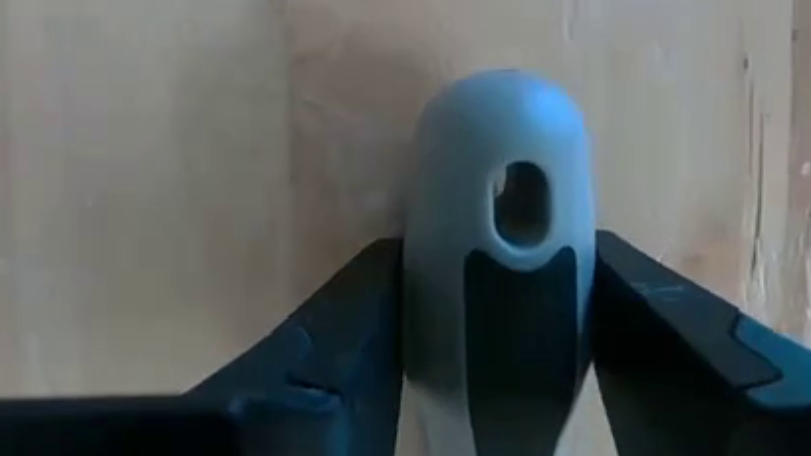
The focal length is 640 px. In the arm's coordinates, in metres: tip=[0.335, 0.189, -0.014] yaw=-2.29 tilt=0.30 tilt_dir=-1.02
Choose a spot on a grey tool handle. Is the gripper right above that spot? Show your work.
Grey tool handle: pixel (500, 207)
Going straight down, the gripper lands at: (497, 261)
Offset right in the picture ≈ -0.005 m
Offset up in the picture ≈ 0.013 m
Picture right, in the arm's axes = (cos(yaw), sin(yaw)) = (cos(-2.29), sin(-2.29)) = (-0.659, -0.752)
Picture up, in the arm's axes = (-sin(yaw), cos(yaw)) = (0.752, -0.659)
Move = offset right · picture right + offset up · picture up = -0.005 · (-0.659, -0.752) + 0.013 · (0.752, -0.659) = (0.013, -0.005) m
Target = tip + move = (0.335, 0.189) + (0.013, -0.005) = (0.348, 0.184) m
Distance to move = √(0.013² + (-0.005)²) = 0.014 m
Lined up (within 0.02 m)? 0.014 < 0.02, so yes
